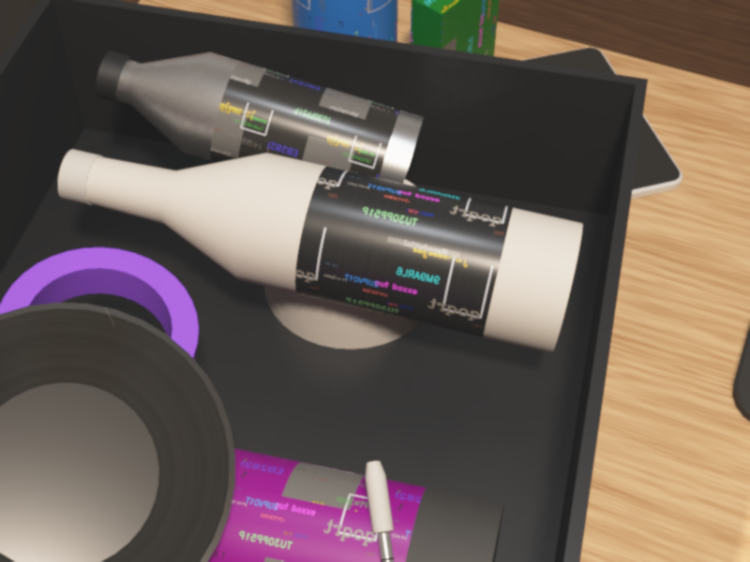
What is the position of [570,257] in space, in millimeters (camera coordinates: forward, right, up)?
(665, 106, 13)

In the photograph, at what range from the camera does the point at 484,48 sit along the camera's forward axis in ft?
3.060

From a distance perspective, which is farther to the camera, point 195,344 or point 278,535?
point 195,344

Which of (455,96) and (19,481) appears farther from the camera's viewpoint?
(455,96)

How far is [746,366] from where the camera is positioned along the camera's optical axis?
0.751 meters

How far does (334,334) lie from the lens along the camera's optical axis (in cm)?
76.0

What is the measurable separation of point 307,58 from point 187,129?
4.28 inches

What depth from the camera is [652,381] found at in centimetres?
75.6

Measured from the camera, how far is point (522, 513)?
2.273 feet

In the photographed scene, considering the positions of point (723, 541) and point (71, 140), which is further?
point (71, 140)

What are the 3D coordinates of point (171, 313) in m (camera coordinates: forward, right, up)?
(0.649, -0.108, -0.017)

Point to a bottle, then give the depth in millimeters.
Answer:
(260, 113), 731 millimeters

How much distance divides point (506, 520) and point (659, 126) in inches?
14.12

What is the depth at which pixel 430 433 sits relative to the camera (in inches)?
28.67

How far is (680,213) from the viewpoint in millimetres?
851

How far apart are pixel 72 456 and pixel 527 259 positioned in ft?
0.849

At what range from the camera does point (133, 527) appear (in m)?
0.589

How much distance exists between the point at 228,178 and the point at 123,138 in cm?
23.4
